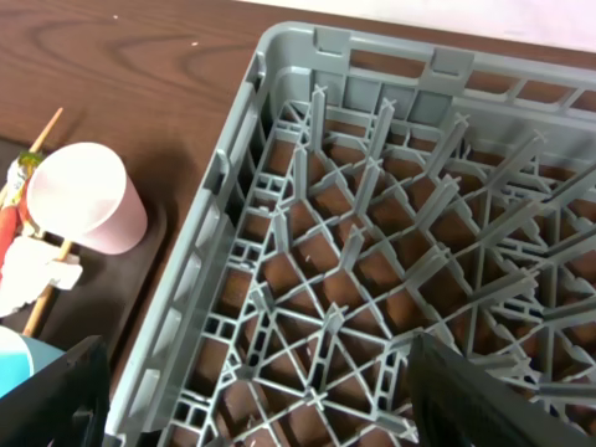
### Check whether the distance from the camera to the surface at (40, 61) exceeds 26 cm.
yes

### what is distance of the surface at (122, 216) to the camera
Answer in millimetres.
300

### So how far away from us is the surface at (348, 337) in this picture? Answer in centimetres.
32.2

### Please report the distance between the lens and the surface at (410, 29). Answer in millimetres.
453

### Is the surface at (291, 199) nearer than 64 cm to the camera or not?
yes

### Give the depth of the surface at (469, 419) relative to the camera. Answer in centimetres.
7.9

